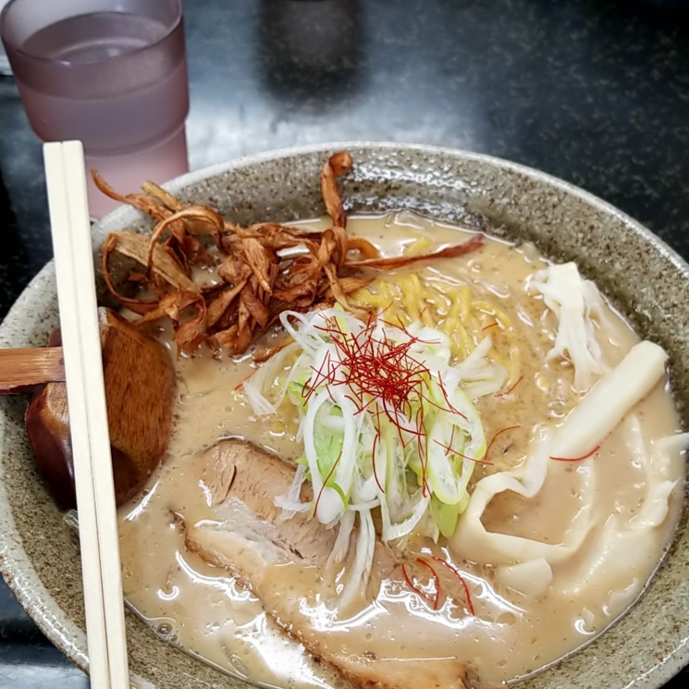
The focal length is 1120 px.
Measured from the camera, the crispy fried topping is thirty-five centimetres away.
The physical length of the crispy fried topping comes to roughly twelve centimetres.
